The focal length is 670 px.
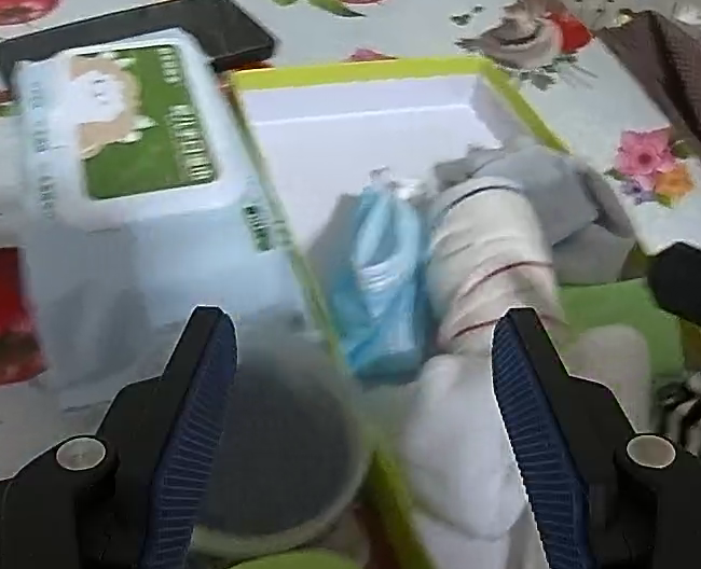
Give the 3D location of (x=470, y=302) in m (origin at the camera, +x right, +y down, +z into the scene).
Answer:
(0.042, 0.007, 0.229)

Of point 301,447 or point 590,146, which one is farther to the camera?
point 590,146

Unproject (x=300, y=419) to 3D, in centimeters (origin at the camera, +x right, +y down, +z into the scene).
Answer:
(-1.4, 3.9, 18.6)

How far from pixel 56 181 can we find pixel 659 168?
0.322 m

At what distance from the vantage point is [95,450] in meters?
0.082

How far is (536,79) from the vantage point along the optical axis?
40.7cm

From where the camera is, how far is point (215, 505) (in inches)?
6.56

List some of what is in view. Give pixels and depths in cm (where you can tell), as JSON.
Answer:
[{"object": "white sock", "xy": [461, 447], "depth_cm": 19.0}, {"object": "phone", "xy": [210, 23], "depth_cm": 38.0}, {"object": "grey sock", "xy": [536, 189], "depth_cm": 28.0}, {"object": "blue face mask", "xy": [385, 275], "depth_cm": 22.7}, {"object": "cream red-striped sock roll", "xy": [482, 264], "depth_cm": 23.5}, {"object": "clear cup", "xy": [277, 436]}]

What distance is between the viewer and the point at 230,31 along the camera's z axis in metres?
0.379

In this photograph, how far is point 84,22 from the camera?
35.4 centimetres

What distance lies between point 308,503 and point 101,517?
0.334 ft

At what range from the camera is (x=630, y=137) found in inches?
14.64

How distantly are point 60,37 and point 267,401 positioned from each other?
27.4cm

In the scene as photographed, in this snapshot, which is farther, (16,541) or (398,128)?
(398,128)

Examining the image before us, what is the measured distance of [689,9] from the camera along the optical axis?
72.5 cm

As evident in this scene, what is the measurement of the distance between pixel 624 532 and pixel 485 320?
153 millimetres

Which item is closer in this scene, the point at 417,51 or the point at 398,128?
the point at 398,128

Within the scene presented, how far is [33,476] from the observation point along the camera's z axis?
0.076 m
